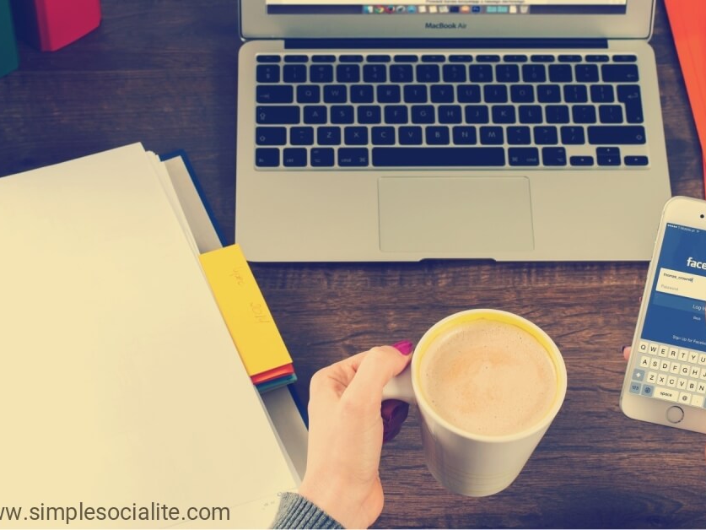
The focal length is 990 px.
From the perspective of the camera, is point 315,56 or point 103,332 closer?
point 103,332

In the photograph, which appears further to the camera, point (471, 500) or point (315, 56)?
point (315, 56)

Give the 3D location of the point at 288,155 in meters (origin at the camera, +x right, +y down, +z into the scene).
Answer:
(-0.06, -0.11, 0.98)

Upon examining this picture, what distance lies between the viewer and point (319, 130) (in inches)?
39.2

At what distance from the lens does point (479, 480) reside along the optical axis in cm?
78

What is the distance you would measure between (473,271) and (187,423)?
311 millimetres

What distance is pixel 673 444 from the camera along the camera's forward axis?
2.88 feet

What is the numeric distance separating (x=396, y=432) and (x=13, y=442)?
315 millimetres

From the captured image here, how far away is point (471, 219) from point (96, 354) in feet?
1.22

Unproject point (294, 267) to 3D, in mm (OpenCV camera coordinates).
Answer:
(-56, 2, 952)

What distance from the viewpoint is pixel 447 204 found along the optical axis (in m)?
0.97

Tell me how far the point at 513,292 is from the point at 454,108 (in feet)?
0.66

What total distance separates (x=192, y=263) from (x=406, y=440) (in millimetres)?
247

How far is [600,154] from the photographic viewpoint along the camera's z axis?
3.21 feet

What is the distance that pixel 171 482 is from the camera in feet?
2.61

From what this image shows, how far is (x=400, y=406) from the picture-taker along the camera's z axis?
0.84 metres

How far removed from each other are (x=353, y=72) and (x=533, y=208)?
23 cm

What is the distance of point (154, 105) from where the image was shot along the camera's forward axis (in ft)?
3.46

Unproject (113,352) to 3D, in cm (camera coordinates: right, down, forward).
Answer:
(-20, 7, 85)

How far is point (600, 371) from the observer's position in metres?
0.91

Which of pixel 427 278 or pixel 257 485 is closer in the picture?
pixel 257 485
